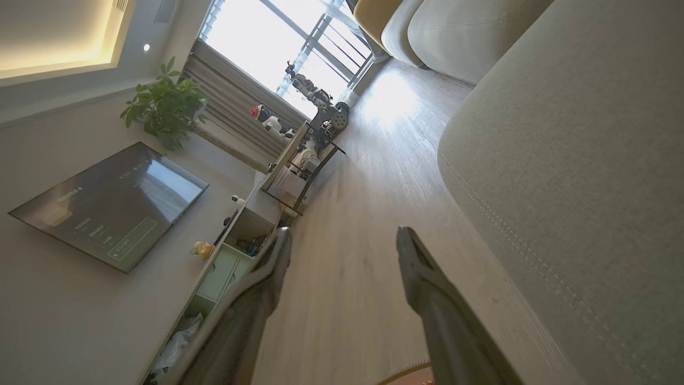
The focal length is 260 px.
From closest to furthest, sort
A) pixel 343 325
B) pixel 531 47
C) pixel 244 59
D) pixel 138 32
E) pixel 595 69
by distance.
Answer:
pixel 595 69
pixel 531 47
pixel 343 325
pixel 138 32
pixel 244 59

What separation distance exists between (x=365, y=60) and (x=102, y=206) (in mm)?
3119

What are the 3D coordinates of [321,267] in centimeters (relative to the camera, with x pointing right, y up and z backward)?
(-10.2, -41.0, -141.9)

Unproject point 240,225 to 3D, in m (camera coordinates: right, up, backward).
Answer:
(-0.869, -0.299, -2.300)

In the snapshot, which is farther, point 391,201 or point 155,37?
point 155,37

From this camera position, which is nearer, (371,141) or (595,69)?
(595,69)

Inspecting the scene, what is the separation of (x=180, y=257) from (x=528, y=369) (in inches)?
84.54

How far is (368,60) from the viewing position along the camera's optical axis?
338.2 centimetres

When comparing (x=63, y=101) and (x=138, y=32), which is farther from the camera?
(x=138, y=32)

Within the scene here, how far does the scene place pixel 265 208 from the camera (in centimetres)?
236.0

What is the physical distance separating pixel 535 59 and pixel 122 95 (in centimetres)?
378.4

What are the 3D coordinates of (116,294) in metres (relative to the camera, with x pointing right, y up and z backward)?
(-1.350, -0.625, -1.556)

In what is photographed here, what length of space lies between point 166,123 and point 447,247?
2.982 m

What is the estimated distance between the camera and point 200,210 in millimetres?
2358

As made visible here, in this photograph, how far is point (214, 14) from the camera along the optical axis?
10.829 ft

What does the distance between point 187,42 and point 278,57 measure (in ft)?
3.750

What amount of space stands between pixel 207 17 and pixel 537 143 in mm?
4154

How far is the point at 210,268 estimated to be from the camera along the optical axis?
169.7cm

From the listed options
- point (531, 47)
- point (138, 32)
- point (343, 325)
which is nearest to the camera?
point (531, 47)

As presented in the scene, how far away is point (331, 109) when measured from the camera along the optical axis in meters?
3.143

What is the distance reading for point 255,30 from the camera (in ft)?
11.014

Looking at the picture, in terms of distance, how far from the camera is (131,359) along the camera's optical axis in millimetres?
1391

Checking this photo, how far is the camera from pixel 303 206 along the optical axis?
2528mm
